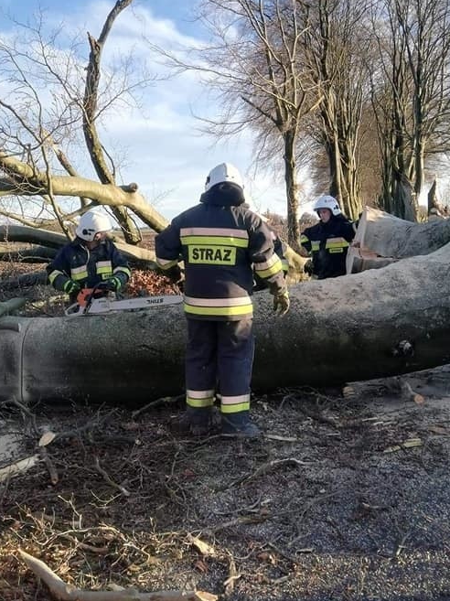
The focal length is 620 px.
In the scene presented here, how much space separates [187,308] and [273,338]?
2.30 ft

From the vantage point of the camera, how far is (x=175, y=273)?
13.7ft

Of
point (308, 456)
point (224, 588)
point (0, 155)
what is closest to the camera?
point (224, 588)

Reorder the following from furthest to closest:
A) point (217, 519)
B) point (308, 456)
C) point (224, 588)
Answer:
1. point (308, 456)
2. point (217, 519)
3. point (224, 588)

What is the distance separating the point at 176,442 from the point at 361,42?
20652 mm

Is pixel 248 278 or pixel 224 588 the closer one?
pixel 224 588

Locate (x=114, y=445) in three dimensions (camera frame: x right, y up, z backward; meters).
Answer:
(-0.66, -0.88, -3.76)

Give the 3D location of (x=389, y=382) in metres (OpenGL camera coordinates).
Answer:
(1.22, -0.61, -4.60)

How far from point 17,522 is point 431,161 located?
25946 mm

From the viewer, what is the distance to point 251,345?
3.83 m

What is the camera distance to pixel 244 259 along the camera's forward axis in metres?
3.83

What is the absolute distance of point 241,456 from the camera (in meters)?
3.48

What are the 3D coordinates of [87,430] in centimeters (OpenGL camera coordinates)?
(-87, -82, -392)

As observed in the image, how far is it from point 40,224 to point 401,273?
16.2 feet

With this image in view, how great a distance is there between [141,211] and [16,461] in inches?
211

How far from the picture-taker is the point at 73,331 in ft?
14.1

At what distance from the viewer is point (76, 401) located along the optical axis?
4.34 meters

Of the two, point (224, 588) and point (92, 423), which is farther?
point (92, 423)

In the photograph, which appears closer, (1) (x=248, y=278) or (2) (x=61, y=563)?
(2) (x=61, y=563)

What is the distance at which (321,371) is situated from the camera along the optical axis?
4.29 metres

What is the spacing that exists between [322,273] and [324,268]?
0.22 feet

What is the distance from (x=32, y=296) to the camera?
7082 mm

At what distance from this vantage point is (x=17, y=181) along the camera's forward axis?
22.9 ft
